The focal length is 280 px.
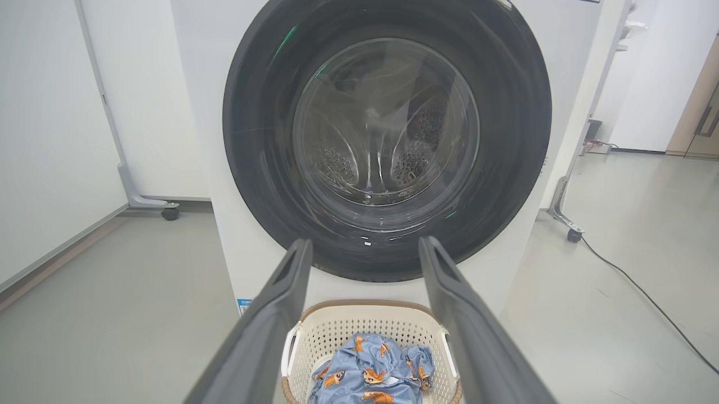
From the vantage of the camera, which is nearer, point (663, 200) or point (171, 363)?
point (171, 363)

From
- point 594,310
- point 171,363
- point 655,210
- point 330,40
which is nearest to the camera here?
point 330,40

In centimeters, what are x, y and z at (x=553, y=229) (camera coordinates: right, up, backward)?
(87.0, -6.2, -122.0)

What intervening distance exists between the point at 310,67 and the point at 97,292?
89.4 centimetres

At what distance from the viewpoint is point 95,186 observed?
957mm

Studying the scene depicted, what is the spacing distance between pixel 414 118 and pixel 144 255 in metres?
1.007

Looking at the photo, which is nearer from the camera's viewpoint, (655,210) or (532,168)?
(532,168)

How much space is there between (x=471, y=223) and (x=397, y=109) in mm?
232

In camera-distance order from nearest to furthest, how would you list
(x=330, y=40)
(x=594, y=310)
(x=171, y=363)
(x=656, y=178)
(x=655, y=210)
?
1. (x=330, y=40)
2. (x=171, y=363)
3. (x=594, y=310)
4. (x=655, y=210)
5. (x=656, y=178)

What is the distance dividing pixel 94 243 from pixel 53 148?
368mm

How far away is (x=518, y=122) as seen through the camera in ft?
1.311

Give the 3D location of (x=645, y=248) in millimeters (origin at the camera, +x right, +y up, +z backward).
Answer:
(1207, -136, -1108)

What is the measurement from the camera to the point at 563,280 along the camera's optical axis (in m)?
0.900

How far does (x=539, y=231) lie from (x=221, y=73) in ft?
4.316

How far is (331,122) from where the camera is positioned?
45.9cm

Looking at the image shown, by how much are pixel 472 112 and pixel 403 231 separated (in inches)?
8.92

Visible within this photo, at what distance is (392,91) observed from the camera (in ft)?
1.421

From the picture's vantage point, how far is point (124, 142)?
1039mm

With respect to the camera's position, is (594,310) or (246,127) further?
(594,310)

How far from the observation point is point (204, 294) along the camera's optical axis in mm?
774

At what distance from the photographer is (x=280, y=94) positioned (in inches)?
15.65

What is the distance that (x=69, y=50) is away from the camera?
810mm

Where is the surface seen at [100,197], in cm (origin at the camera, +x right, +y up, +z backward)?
(-95.7, 6.8, -97.7)
